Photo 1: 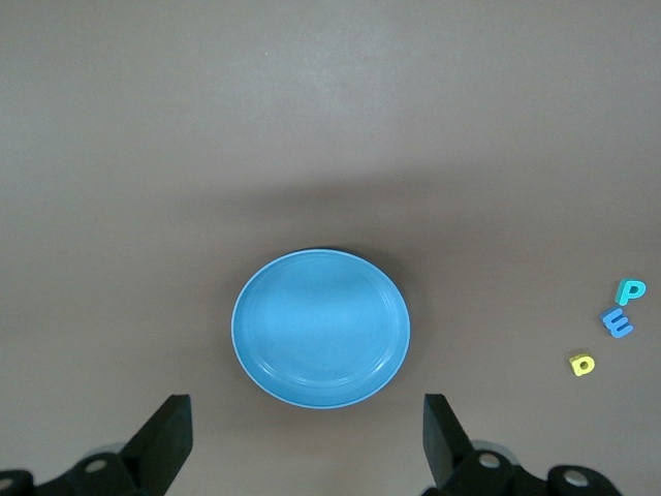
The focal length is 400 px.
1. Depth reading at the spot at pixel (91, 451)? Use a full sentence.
The camera sees the spot at pixel (91, 451) at a depth of 51.7 cm.
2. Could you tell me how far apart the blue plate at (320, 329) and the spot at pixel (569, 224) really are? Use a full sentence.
The vector from the blue plate at (320, 329) to the spot at pixel (569, 224) has a length of 29.7 cm.
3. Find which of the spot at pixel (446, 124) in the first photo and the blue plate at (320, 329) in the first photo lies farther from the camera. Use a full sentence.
In terms of distance to the camera, between the spot at pixel (446, 124) in the first photo and the blue plate at (320, 329) in the first photo the larger belongs to the blue plate at (320, 329) in the first photo.
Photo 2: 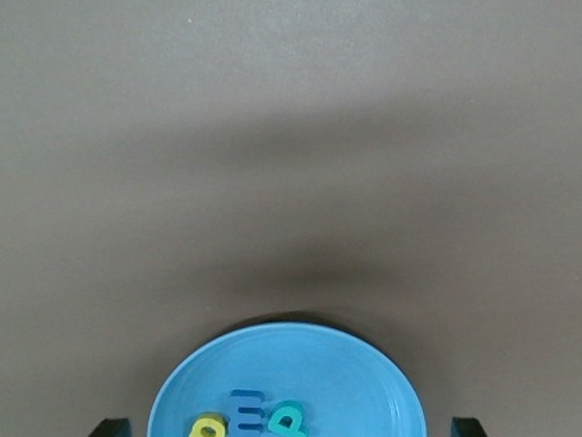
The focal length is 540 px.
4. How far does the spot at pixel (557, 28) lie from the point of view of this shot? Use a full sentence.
Measured from the camera, the spot at pixel (557, 28) is 32.5 cm away.
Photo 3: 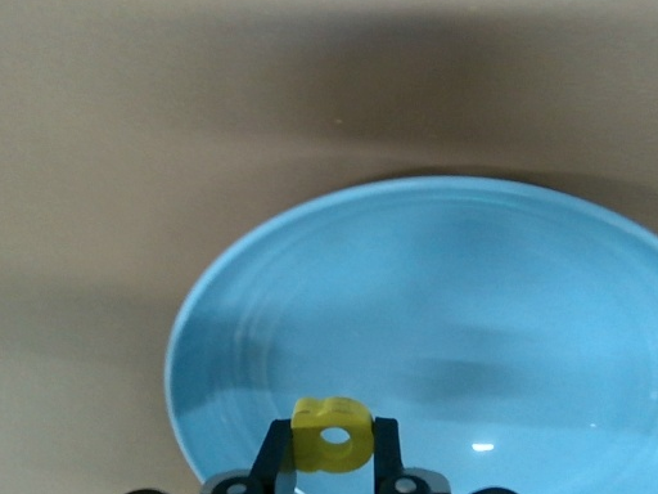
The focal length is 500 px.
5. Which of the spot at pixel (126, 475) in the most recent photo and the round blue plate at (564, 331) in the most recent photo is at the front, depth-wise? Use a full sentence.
Between the spot at pixel (126, 475) in the most recent photo and the round blue plate at (564, 331) in the most recent photo, the one closer to the camera is the round blue plate at (564, 331) in the most recent photo.
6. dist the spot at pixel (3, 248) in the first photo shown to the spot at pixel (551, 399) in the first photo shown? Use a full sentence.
Between the spot at pixel (3, 248) in the first photo shown and the spot at pixel (551, 399) in the first photo shown, the distance is 66.6 cm.
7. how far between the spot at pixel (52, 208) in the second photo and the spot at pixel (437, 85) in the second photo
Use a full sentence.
The vector from the spot at pixel (52, 208) in the second photo to the spot at pixel (437, 85) in the second photo has a length of 26.2 cm.
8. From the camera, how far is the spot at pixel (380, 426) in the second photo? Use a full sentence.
The depth of the spot at pixel (380, 426) in the second photo is 39.5 cm.
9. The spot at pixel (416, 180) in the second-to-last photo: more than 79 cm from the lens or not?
No
